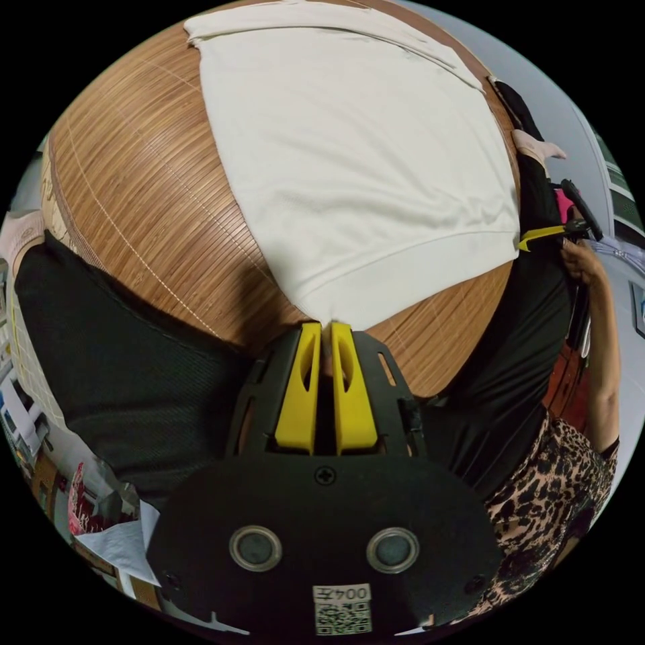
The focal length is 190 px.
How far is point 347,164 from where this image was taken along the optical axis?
0.450 ft

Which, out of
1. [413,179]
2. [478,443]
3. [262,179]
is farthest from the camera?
[478,443]

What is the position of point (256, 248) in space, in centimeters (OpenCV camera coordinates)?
(-5.8, -6.9, 14.9)

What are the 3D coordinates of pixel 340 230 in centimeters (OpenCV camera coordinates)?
(1.4, -8.6, 15.4)

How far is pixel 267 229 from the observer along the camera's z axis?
140 millimetres

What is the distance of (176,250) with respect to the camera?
125mm

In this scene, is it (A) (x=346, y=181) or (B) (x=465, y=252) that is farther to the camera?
(B) (x=465, y=252)

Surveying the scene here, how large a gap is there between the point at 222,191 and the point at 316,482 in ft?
0.644

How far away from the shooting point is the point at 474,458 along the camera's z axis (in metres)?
0.211

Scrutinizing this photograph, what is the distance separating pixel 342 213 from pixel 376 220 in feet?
0.115

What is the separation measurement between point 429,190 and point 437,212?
2.8cm

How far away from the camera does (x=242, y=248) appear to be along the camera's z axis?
0.145m

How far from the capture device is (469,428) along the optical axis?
0.247 meters

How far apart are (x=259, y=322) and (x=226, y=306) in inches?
1.34

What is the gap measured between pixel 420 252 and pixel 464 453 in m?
0.322

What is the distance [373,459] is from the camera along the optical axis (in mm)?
50

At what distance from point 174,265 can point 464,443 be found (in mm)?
456

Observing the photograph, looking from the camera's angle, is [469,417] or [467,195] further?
[469,417]

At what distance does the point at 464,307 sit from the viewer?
0.245m

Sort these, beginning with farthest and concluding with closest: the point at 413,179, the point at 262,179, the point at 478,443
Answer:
the point at 478,443
the point at 413,179
the point at 262,179

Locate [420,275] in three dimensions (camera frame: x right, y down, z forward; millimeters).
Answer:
(106, -59, 190)

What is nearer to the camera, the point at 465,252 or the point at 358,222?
the point at 358,222

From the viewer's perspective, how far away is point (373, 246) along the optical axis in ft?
0.547
